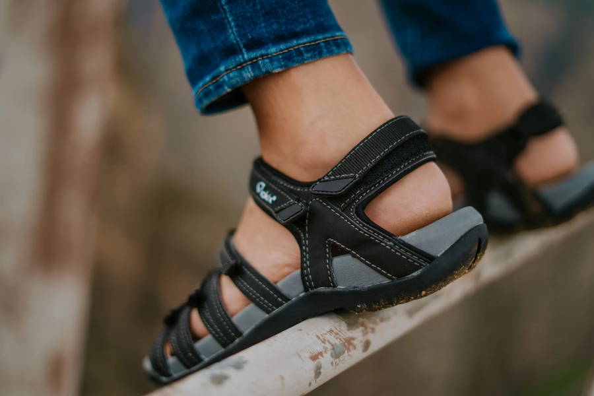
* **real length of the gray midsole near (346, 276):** 24.4 cm
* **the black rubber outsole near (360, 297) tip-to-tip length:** 24.0 cm
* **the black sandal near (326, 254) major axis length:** 24.5 cm
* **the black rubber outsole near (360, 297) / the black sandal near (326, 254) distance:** 3.7 cm
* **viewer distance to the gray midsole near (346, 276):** 45.7 cm
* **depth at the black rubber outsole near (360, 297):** 45.4 cm
